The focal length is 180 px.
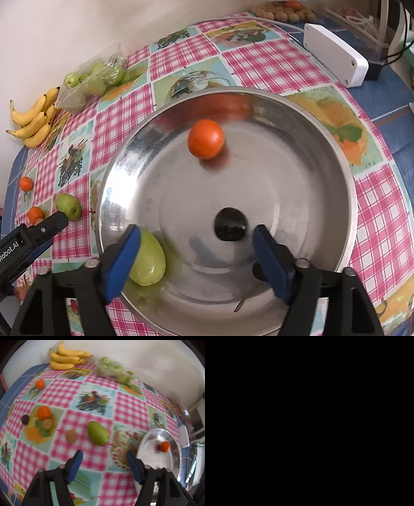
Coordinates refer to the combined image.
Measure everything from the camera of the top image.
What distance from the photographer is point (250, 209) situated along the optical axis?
0.499 feet

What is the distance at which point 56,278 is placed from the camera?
50 mm

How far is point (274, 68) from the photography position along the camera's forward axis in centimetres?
21.2

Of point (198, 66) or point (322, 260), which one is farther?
point (198, 66)

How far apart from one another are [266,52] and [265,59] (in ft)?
0.078

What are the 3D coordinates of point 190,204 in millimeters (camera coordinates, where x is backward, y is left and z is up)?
(-169, 16, -35)

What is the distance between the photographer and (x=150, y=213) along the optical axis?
176 millimetres

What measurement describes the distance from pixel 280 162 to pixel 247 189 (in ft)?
0.135

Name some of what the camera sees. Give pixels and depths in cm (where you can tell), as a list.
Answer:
- steel bowl [349, 213]
- orange [205, 138]: 15.7 cm
- dark plum [230, 223]: 13.0 cm
- white box [335, 56]

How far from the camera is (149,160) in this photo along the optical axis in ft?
0.643

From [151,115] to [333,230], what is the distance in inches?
8.08

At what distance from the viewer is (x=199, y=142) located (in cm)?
15.9

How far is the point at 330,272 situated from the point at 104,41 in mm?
546

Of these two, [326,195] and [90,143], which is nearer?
[326,195]

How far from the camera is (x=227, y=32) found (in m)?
0.282

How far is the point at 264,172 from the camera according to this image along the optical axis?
16.1 cm

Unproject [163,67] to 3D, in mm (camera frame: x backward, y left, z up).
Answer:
(-275, 72, 177)

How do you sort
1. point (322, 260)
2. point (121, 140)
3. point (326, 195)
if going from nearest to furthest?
point (322, 260)
point (326, 195)
point (121, 140)
